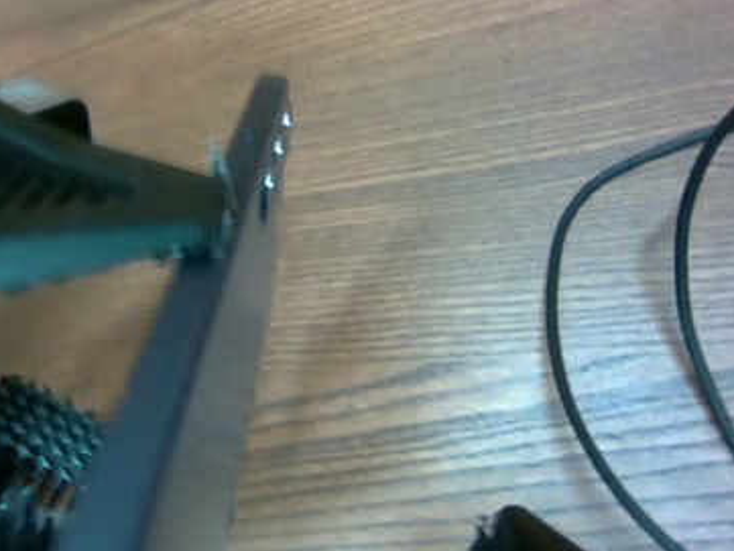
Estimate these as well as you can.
[request] In this image, is the surface at column 535, row 287 over 800 mm away from the camera? Return a boolean.
[reply] false
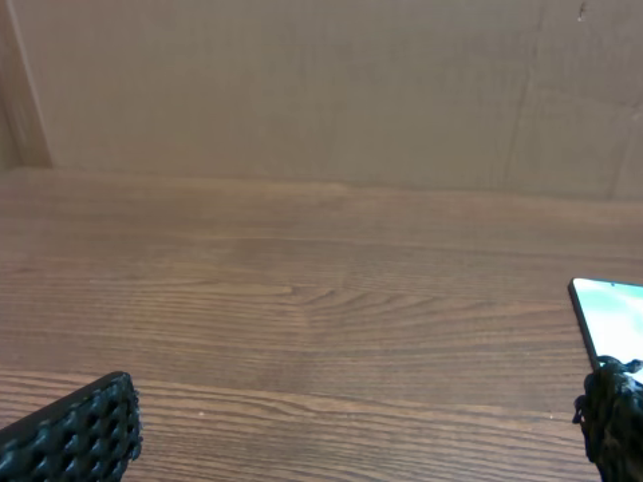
[request] In this image, is the surface at column 268, row 261 over 890 mm away from the camera? Return a boolean.
[reply] false
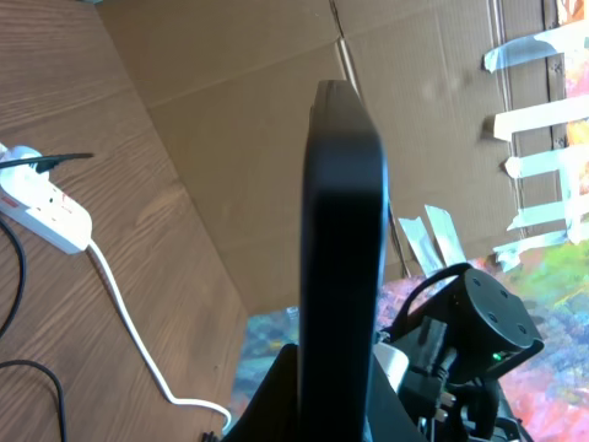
[request] In this image, is the surface at column 277, row 388 over 36 mm away from the camera? Return a boolean.
[reply] true
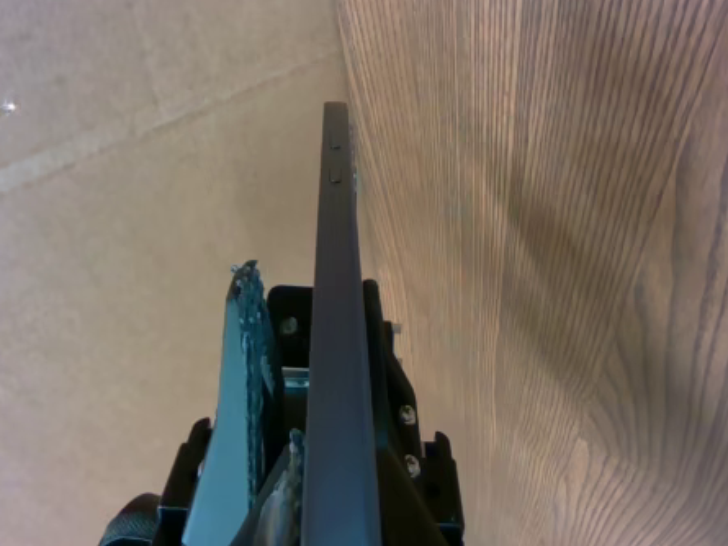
[request] In this image, is the surface at column 524, row 268 over 200 mm away from the camera? Return a boolean.
[reply] true
